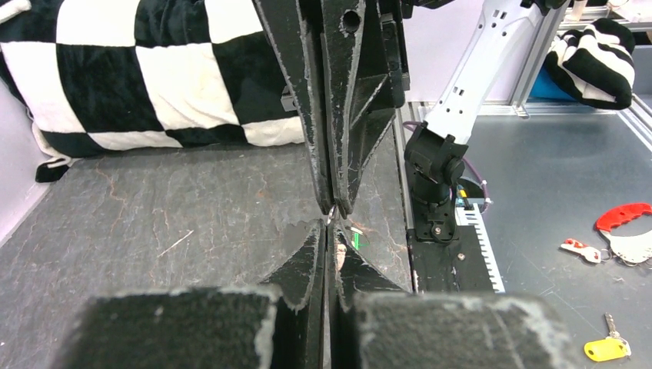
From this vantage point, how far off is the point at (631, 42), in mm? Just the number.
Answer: 740
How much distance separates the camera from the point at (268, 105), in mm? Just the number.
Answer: 624
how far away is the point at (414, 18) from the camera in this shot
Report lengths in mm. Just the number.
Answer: 686
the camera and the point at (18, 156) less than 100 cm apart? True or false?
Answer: true
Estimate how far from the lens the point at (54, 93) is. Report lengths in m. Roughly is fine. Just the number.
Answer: 0.60
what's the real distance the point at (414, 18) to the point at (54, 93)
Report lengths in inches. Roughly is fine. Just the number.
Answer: 28
